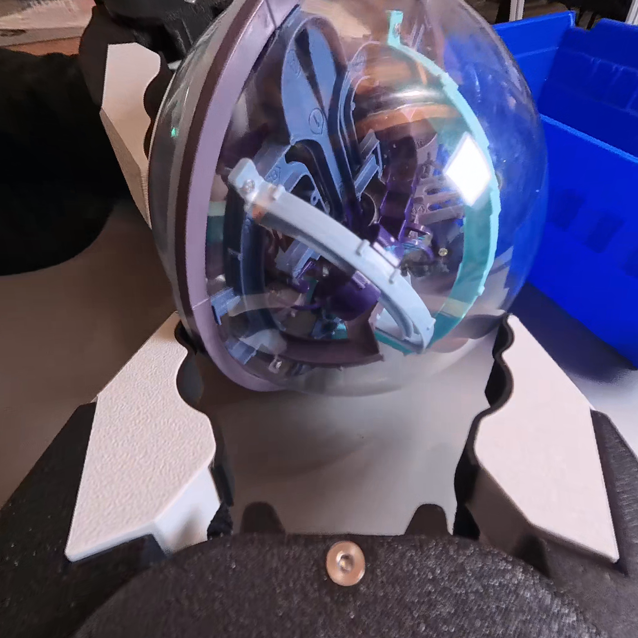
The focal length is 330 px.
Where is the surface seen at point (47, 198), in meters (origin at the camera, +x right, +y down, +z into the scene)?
(-0.231, -0.102, 0.313)

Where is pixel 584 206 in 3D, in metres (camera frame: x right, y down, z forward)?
(0.147, -0.061, 0.172)

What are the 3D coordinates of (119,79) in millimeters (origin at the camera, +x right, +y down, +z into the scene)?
(-90, -108, 165)

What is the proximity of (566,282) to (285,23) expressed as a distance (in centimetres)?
21.4

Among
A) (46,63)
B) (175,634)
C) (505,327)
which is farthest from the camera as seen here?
(46,63)

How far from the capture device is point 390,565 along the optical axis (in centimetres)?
4.7

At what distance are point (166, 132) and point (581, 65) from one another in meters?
0.41

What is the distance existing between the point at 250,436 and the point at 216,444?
11.6 centimetres

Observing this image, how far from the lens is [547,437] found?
6.8cm

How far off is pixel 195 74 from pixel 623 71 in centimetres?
39.6

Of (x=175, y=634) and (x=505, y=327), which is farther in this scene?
(x=505, y=327)

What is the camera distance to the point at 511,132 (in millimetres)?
95

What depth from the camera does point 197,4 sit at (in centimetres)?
17.9

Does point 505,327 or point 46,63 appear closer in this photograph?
point 505,327

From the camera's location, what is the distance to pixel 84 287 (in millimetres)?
268

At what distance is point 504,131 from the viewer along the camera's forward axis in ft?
0.31

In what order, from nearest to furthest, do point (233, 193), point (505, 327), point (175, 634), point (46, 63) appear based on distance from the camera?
point (175, 634), point (233, 193), point (505, 327), point (46, 63)

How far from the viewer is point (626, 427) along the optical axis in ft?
0.54

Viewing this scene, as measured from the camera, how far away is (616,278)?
0.563ft

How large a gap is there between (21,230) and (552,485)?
0.37 metres

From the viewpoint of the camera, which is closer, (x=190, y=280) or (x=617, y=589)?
(x=617, y=589)

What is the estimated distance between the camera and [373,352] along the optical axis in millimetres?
106

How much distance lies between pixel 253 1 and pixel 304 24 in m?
0.01
